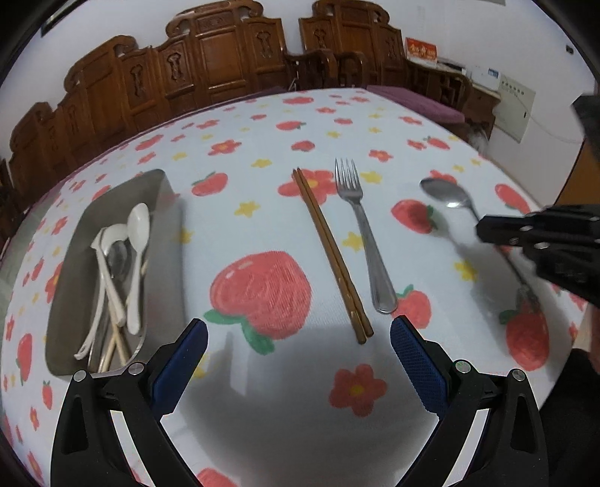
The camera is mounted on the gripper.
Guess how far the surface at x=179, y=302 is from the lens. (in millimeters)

155 mm

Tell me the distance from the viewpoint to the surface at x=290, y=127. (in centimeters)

36.2 cm

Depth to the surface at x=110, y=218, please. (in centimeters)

21.1 cm

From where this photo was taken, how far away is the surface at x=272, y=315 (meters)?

0.159 m

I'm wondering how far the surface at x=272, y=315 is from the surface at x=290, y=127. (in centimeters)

33.6 cm

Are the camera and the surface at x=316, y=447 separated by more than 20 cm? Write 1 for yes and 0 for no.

0

